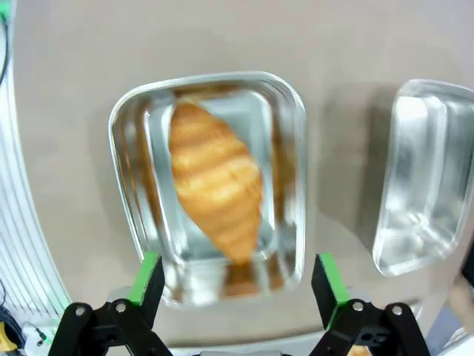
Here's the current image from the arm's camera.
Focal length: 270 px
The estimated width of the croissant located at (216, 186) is 66 millimetres.
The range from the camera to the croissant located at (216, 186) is 190 millimetres.
